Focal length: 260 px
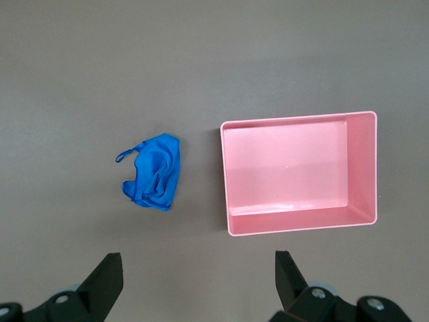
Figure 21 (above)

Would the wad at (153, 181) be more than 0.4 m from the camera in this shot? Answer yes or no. Yes
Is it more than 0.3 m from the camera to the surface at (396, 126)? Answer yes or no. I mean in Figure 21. Yes
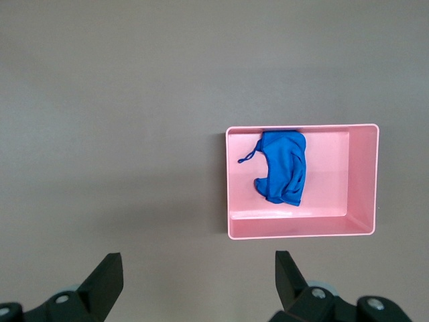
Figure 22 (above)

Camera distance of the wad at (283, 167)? Around 0.621 m
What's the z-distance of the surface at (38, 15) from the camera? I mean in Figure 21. Around 0.581 m
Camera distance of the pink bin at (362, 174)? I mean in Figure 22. Around 0.608 m
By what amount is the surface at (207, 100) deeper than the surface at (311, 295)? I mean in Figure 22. Around 0.520 m
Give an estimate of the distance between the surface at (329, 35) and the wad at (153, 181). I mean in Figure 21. Around 0.532 m
